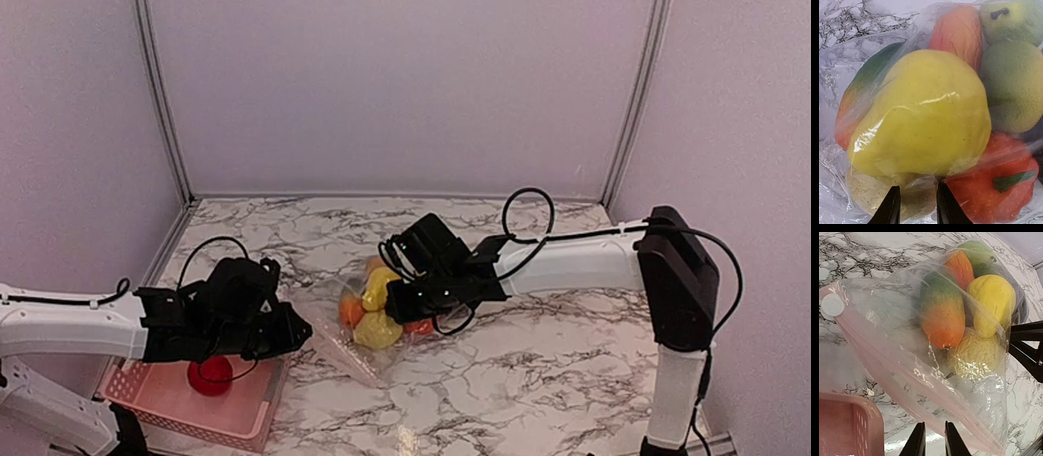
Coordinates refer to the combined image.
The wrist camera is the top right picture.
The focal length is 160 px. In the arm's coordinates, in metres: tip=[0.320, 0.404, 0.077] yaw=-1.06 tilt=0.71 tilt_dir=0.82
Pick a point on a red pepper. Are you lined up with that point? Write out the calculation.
Red pepper: at (993, 191)
Going straight down, the gripper lands at: (919, 189)
Error right in the picture ≈ 0.050 m
Error up in the picture ≈ -0.005 m
Picture right, in the arm's axes = (cos(yaw), sin(yaw)) = (cos(-1.06), sin(-1.06)) = (0.489, -0.872)
Picture up, in the arm's axes = (-sin(yaw), cos(yaw)) = (0.872, 0.489)
Move = error right × picture right + error up × picture up = 0.050 × (0.489, -0.872) + (-0.005) × (0.872, 0.489) = (0.020, -0.046) m
New position = tip + move = (0.320, 0.404) + (0.020, -0.046) = (0.340, 0.358) m
Distance to move = √(0.020² + (-0.046)²) = 0.050 m
Lined up (within 0.02 m)? 0.050 ≥ 0.02, so no
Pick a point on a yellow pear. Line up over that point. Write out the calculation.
Yellow pear: at (923, 117)
Going straight down, the gripper lands at: (919, 189)
Error right in the picture ≈ 0.009 m
Error up in the picture ≈ 0.043 m
Picture right, in the arm's axes = (cos(yaw), sin(yaw)) = (cos(-1.06), sin(-1.06)) = (0.489, -0.872)
Picture up, in the arm's axes = (-sin(yaw), cos(yaw)) = (0.872, 0.489)
Move = error right × picture right + error up × picture up = 0.009 × (0.489, -0.872) + 0.043 × (0.872, 0.489) = (0.042, 0.013) m
New position = tip + move = (0.320, 0.404) + (0.042, 0.013) = (0.362, 0.417) m
Distance to move = √(0.042² + 0.013²) = 0.044 m
Lined up already (within 0.02 m)? 0.044 ≥ 0.02, so no
